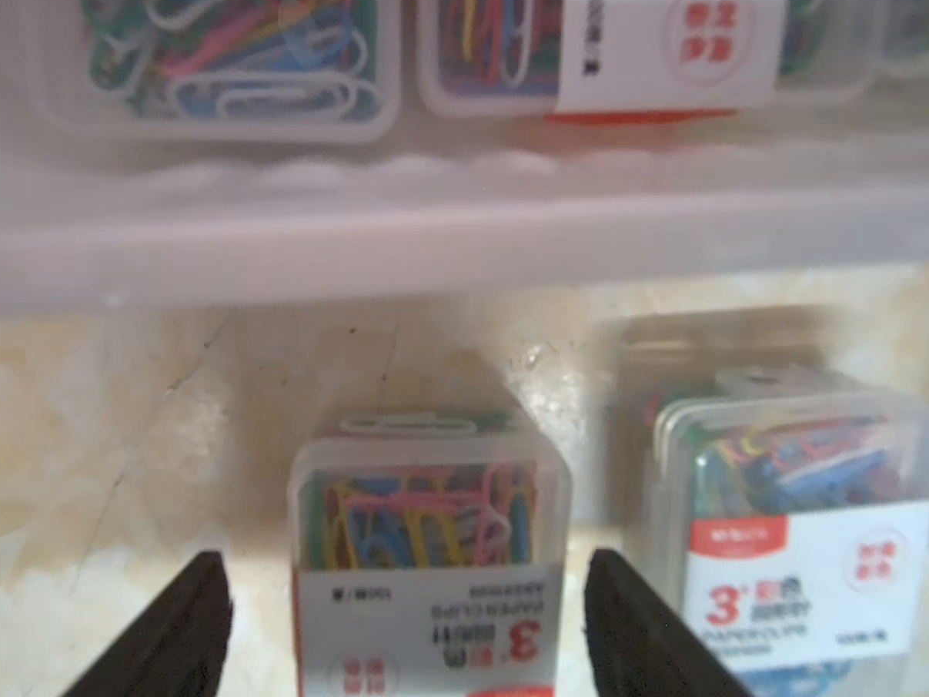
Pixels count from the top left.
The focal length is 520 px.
up/down in my cam frame to face the paper-clip case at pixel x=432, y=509
A. down
B. up
B

How far is it, along the gripper's heading, from the fingertips to the paper-clip case?
5mm

Where is the paper-clip case left-right relative to the gripper fingers, and how far?
right: 5mm

